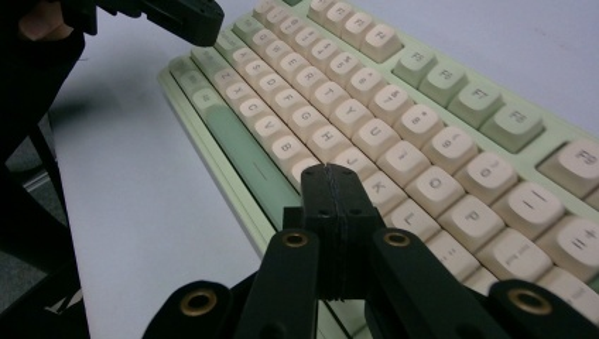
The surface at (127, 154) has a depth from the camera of 22 cm.
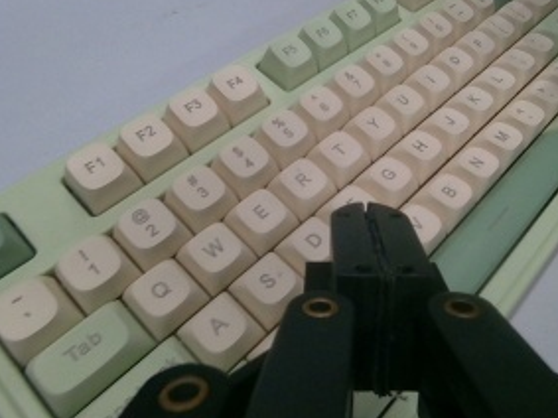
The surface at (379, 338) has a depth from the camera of 7 cm.
